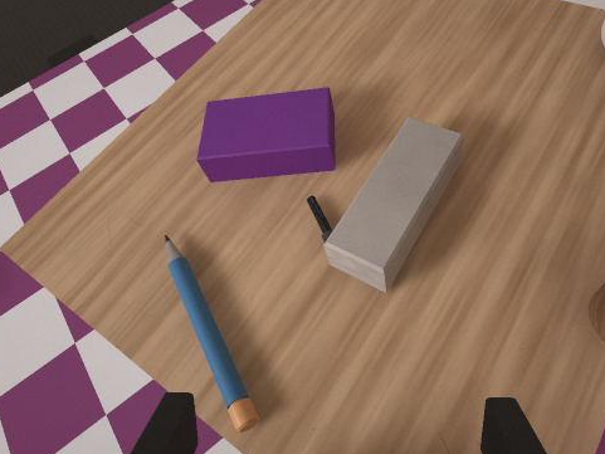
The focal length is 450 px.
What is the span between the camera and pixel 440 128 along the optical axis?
0.224 m

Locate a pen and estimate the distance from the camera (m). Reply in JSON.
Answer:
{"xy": [211, 342], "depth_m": 0.207}

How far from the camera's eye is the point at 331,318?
0.212m

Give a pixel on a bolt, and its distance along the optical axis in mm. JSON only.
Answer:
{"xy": [320, 218], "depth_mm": 234}

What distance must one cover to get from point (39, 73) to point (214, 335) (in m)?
2.049

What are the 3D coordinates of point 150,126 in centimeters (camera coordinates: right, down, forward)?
(-10.0, -6.7, 30.3)

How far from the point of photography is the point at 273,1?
0.349m

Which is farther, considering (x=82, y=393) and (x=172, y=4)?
(x=172, y=4)

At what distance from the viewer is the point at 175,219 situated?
260 mm

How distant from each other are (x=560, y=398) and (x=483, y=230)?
0.263 ft

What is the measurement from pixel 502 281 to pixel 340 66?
6.93 inches

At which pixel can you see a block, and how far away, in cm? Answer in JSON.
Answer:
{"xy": [395, 203], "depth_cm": 20.8}

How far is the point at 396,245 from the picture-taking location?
0.646 ft

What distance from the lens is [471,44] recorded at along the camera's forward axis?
11.22 inches

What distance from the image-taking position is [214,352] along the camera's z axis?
204 mm

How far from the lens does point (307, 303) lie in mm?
218

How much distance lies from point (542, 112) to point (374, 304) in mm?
149

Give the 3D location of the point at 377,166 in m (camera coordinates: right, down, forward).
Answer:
(0.038, -0.030, 0.220)
